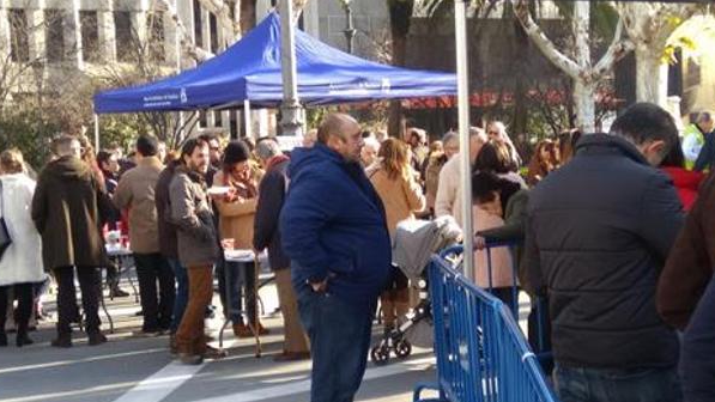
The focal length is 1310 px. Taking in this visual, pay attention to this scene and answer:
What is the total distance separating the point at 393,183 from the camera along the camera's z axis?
11.2 m

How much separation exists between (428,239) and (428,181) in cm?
525

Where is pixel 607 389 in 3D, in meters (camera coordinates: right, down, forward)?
(0.86, 0.65, 4.46)

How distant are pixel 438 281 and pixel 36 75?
117ft

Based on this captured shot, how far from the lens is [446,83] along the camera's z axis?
16.5 m

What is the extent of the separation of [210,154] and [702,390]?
1223 centimetres

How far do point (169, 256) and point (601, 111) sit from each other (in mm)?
28955

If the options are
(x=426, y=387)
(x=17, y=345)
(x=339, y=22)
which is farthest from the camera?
(x=339, y=22)

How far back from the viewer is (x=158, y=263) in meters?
12.6

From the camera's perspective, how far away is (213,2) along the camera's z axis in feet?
73.9

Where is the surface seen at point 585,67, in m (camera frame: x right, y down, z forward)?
(4.93, -2.89, 28.40)

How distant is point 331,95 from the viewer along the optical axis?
15.5 metres

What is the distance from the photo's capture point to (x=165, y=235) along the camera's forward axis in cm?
1173

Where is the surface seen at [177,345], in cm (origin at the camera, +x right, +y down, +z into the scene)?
(-150, 120, 1094)

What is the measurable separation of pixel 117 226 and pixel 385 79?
3551 millimetres

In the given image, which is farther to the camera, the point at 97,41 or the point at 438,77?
the point at 97,41

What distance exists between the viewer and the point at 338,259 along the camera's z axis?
255 inches

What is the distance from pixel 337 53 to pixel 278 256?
729cm

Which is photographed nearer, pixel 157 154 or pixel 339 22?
pixel 157 154

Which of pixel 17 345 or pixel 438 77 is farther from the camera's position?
pixel 438 77

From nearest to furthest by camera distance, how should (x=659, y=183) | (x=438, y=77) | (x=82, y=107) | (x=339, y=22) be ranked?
(x=659, y=183)
(x=438, y=77)
(x=82, y=107)
(x=339, y=22)

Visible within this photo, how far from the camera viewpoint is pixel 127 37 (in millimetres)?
45932

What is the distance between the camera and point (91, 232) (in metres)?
12.1
